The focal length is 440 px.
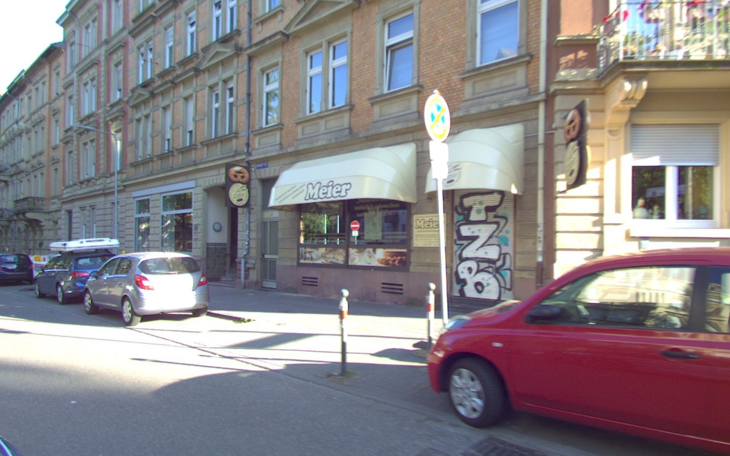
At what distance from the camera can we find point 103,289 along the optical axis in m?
9.78

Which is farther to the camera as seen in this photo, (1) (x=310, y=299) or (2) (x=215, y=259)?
(2) (x=215, y=259)

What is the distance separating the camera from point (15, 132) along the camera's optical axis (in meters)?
39.4

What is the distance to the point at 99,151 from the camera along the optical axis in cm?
2495

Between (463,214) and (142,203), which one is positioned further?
(142,203)

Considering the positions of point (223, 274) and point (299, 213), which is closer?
point (299, 213)

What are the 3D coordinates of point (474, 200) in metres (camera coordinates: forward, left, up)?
(9.65, -2.39, 0.57)

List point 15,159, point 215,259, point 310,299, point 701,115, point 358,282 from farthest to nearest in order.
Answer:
1. point 15,159
2. point 215,259
3. point 310,299
4. point 358,282
5. point 701,115

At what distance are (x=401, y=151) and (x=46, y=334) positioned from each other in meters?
8.04

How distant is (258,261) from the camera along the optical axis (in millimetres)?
14910

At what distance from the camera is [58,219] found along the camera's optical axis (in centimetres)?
2998

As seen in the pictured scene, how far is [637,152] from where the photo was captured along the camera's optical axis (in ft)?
27.9

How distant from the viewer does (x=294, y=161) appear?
44.7ft

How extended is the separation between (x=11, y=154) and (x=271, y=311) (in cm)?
4467

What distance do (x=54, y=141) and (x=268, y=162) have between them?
25.7 m

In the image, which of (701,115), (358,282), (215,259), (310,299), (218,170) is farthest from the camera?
(215,259)

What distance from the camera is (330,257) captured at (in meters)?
12.4

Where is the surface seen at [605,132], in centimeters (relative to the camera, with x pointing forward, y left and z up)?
(829, -448, 172)

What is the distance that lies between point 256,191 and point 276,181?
0.89 meters

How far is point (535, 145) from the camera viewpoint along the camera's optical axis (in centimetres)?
878

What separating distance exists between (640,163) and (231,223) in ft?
50.9

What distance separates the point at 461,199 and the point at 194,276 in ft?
20.1

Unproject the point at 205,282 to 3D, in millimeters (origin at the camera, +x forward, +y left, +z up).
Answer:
(9796, 3557, -1198)
